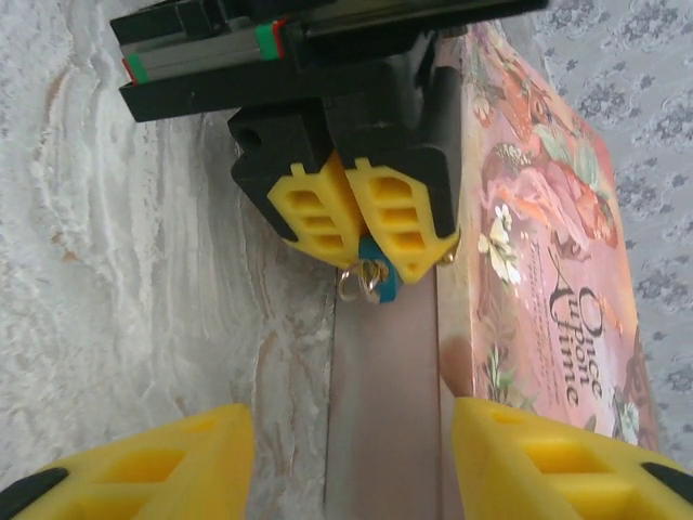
Estimate depth: the pink box @ (541, 217).
207 mm.
In this image, which is closer: point (619, 148) or the padlock @ (375, 260)?
The padlock @ (375, 260).
How far apart are the padlock @ (375, 260) and the pink box @ (541, 217) in real space, point to point?
112 mm.
